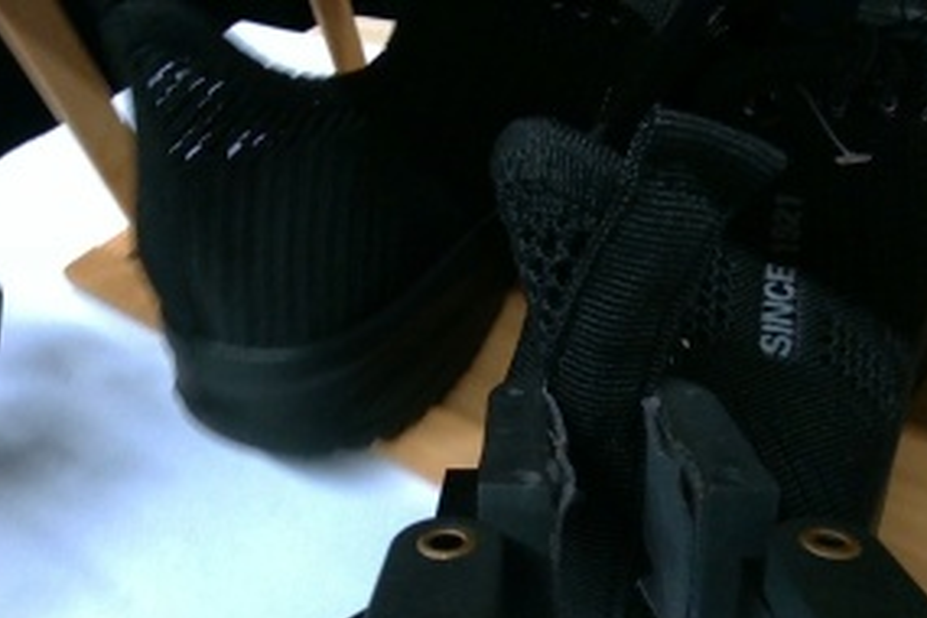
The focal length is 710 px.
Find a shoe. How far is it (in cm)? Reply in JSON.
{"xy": [320, 235], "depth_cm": 18.0}
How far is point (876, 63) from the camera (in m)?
0.126
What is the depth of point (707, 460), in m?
0.077
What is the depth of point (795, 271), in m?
0.119
